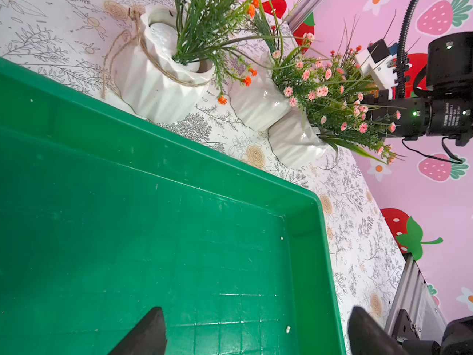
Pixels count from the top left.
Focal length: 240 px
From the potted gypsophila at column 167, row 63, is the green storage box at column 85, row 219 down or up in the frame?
down
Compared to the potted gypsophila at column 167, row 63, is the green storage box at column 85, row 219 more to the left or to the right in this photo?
left
